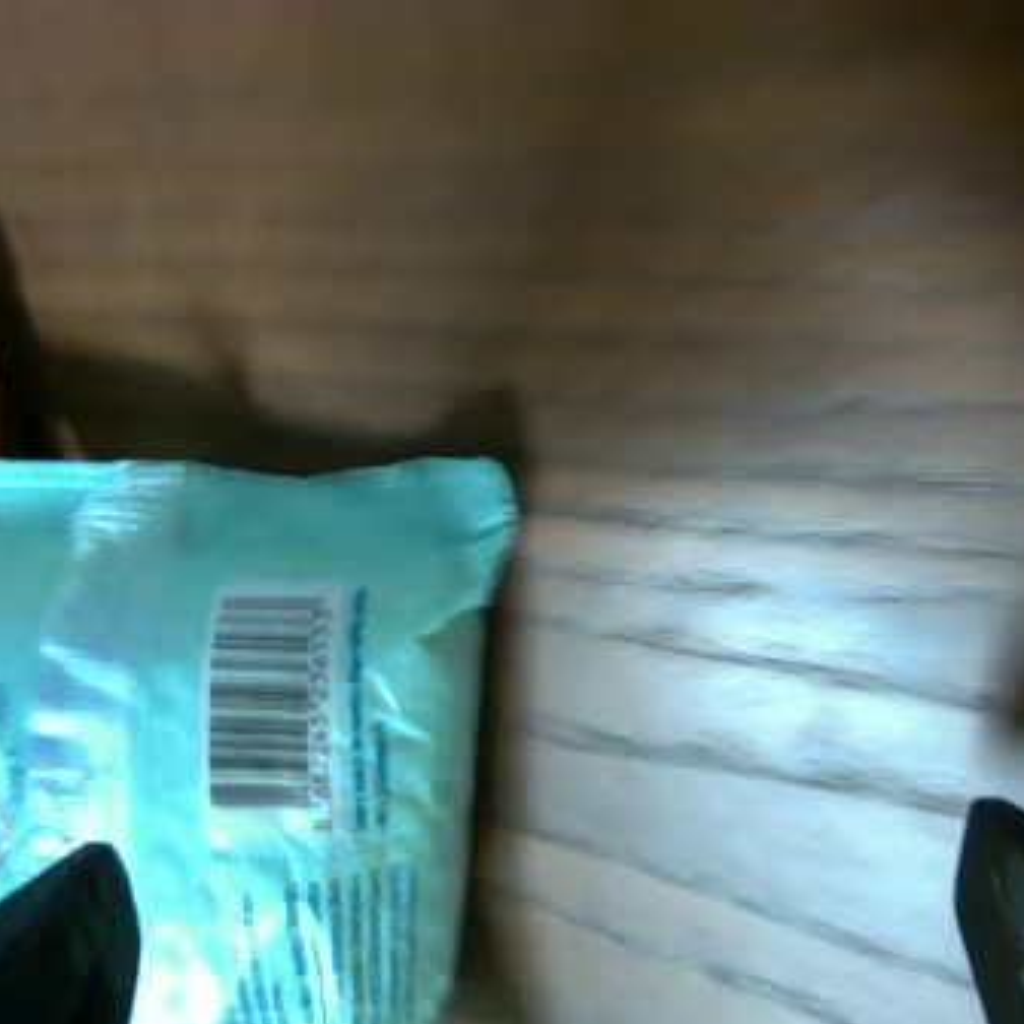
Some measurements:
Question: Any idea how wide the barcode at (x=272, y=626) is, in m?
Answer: 0.014

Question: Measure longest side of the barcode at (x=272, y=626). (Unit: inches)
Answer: 1.0

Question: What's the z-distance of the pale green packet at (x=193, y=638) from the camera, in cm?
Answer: 11.4

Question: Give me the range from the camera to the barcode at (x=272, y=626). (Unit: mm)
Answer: 113

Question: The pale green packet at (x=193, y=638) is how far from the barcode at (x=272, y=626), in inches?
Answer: 0.4

